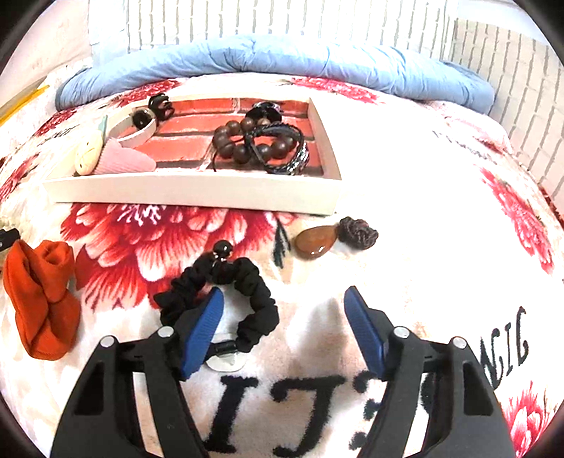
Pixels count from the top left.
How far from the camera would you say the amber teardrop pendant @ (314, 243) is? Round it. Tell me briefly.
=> About 15 cm.
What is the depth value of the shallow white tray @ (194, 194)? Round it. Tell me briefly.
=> 15 cm from the camera.
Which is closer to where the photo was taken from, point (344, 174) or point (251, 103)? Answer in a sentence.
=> Point (344, 174) sits closer.
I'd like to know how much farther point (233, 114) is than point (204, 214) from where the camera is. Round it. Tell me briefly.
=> Around 13 cm, I think.
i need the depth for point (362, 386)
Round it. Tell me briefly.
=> 9 cm or so.
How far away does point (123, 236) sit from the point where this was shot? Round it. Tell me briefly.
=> About 14 cm from the camera.
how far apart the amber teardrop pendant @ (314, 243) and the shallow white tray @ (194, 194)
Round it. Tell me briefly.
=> Close to 10 cm.
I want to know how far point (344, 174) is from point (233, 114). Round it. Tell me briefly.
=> roughly 20 cm
